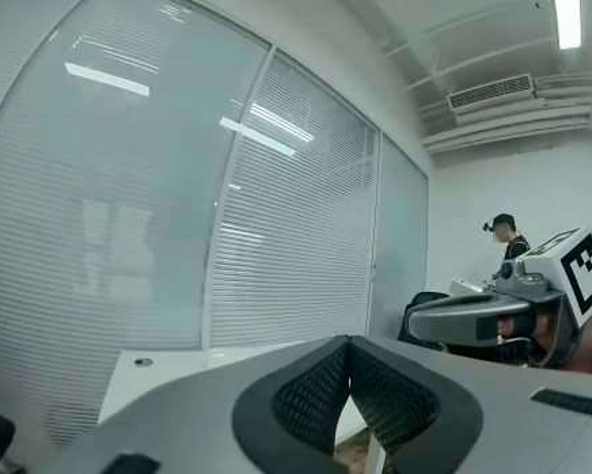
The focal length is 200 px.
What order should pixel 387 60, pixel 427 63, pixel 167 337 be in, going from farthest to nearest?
pixel 387 60, pixel 427 63, pixel 167 337

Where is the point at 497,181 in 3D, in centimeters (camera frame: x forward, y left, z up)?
(152.2, -216.0, 64.3)

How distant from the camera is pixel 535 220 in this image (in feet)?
3.86

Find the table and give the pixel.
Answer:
[167,374]

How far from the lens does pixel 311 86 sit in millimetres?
1136

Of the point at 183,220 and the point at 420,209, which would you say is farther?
the point at 420,209

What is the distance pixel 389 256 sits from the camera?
1.50 metres

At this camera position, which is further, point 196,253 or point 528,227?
point 528,227

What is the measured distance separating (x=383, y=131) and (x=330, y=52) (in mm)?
763

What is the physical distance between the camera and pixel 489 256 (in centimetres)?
147.8

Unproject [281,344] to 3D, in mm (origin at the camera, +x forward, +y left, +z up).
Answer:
(970, 87, -532)

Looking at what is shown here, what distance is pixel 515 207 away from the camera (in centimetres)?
134.9

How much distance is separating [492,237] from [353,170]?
1.67m

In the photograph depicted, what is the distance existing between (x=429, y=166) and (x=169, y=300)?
269.0 cm

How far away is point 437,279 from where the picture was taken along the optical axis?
1.81 m

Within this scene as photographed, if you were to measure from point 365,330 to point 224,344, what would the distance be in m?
0.96

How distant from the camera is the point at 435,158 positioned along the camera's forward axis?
6.934ft

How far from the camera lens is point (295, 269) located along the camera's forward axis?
3.419 ft
